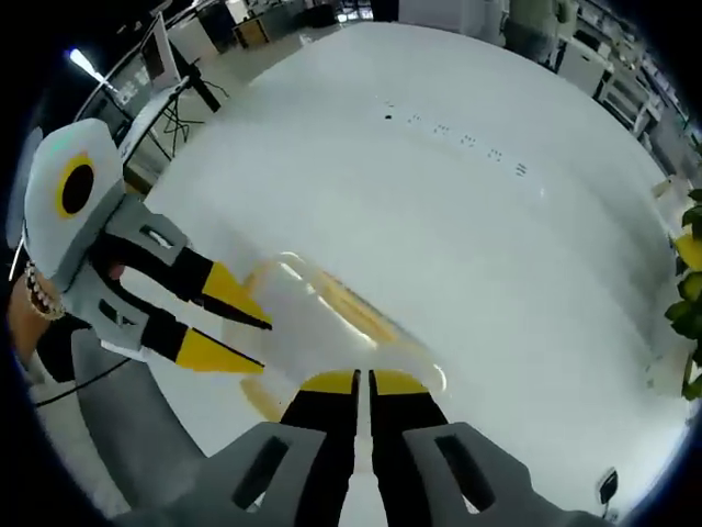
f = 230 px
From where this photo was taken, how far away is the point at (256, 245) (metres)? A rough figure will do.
0.28 metres
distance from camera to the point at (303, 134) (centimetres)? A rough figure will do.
32 centimetres
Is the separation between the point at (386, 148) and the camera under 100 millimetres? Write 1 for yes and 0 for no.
0
